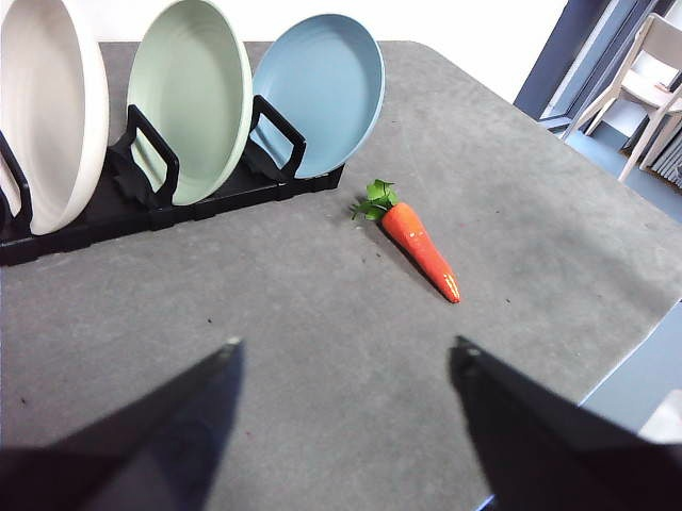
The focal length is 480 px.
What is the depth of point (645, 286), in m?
0.660
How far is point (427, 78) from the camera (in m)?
0.945
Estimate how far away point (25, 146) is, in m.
0.457
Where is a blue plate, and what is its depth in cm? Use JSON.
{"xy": [321, 73], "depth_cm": 59.3}
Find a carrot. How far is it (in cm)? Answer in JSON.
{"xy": [399, 218], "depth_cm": 56.8}
